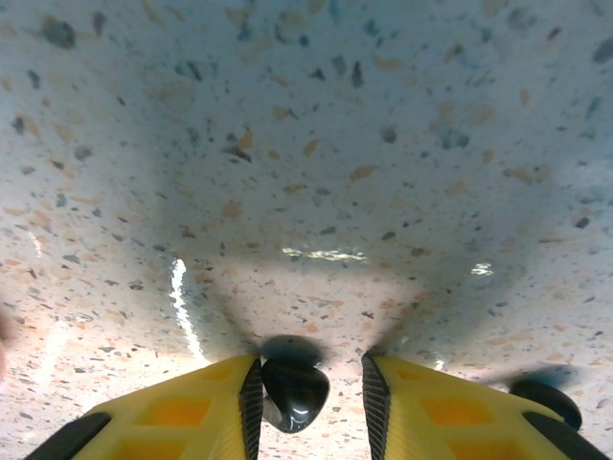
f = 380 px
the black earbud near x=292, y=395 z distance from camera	3.4 inches
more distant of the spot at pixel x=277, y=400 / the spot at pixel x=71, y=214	the spot at pixel x=277, y=400
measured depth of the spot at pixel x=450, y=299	2.9 inches
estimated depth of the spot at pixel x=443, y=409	2.7 inches
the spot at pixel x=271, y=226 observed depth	2.4 inches
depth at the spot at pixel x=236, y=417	2.7 inches
